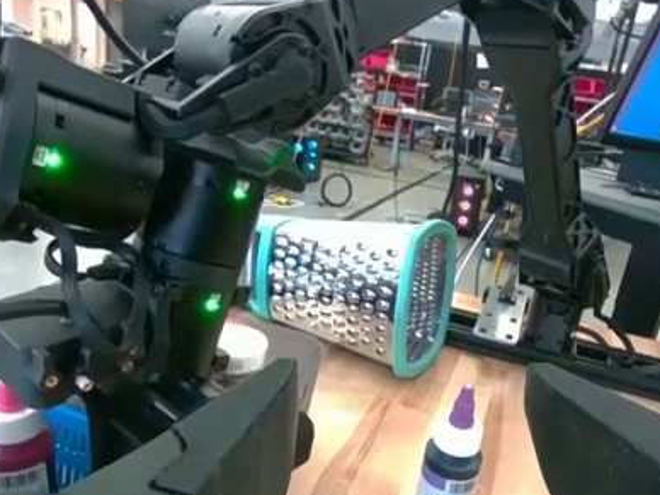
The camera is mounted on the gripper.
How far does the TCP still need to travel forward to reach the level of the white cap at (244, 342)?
8.7 in
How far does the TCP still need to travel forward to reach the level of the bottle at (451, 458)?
6.7 in
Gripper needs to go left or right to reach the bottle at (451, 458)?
right
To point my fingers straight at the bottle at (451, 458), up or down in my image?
down
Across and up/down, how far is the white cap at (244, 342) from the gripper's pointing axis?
left: 3.4 in, down: 3.9 in
